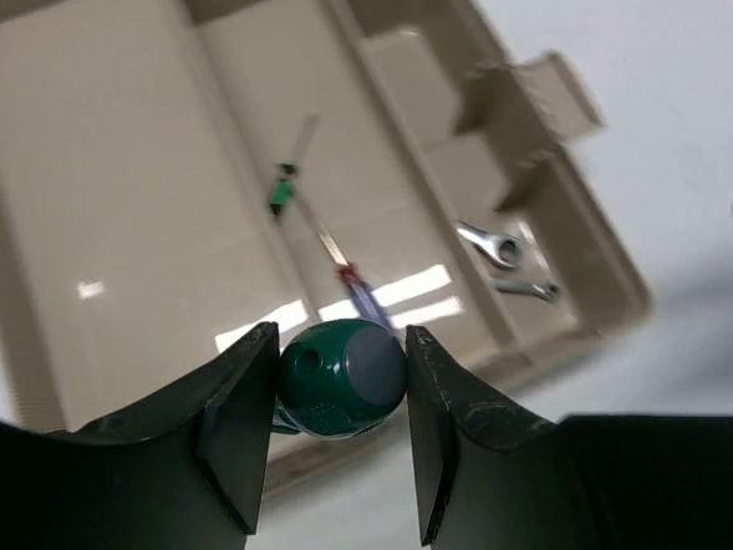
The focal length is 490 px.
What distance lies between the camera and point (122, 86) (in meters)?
0.34

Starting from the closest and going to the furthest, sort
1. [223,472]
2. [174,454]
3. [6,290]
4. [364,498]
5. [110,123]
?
1. [174,454]
2. [223,472]
3. [6,290]
4. [110,123]
5. [364,498]

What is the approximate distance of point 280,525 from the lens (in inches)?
17.79

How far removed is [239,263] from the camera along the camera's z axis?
0.31 m

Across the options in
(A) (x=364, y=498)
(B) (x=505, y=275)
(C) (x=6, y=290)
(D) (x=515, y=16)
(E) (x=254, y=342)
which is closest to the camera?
(E) (x=254, y=342)

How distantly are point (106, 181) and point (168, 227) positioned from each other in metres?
0.06

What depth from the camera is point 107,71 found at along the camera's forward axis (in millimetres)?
346

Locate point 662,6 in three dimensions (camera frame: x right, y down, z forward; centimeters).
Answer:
(36.1, -32.7, 59.7)

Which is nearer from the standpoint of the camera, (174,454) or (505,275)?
(174,454)

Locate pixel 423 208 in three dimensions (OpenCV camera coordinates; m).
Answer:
(0.045, -0.053, 0.388)

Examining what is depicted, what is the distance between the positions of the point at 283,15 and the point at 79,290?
296mm

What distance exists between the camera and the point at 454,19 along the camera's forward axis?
499mm

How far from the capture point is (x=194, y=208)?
1.051 ft

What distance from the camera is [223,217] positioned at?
318 mm

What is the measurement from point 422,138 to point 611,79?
239mm

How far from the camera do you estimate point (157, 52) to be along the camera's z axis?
35.0 centimetres

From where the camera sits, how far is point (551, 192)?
1.507ft

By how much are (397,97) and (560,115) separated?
0.19m

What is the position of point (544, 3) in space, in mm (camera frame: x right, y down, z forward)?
(218, -333, 599)

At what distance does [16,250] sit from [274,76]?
24.1 cm

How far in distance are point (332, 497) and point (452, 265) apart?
252mm

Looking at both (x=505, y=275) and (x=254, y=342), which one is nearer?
(x=254, y=342)

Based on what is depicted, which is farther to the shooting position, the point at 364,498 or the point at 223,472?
the point at 364,498
